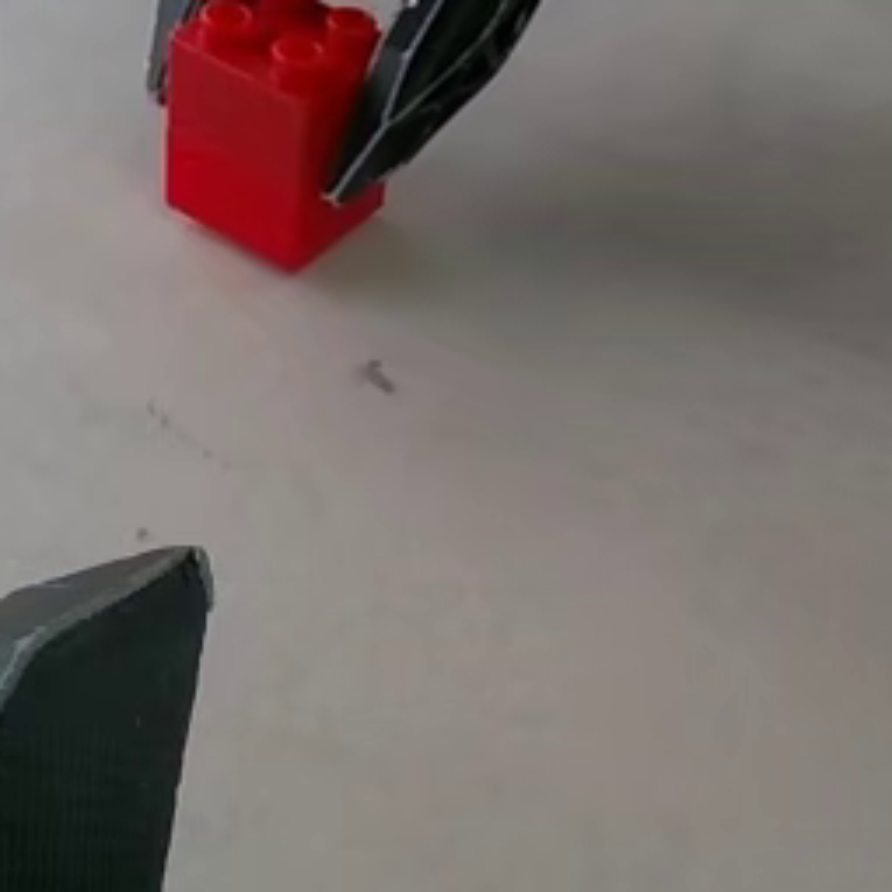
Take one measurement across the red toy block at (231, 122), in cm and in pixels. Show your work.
True span ≈ 3.2 cm
Endpoints: (166, 122), (344, 122)
Span in pixels = 344 - 166 = 178 px
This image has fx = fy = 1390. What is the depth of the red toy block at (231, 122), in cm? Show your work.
Depth = focal length × true span / span in pixels = 1390 × 3.2 / 178 = 25.0 cm
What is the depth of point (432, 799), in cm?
17.7
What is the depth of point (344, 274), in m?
0.239
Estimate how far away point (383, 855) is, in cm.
17.1
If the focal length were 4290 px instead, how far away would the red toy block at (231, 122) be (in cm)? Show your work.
Depth = focal length × true span / span in pixels = 4290 × 3.2 / 178 = 77.1 cm
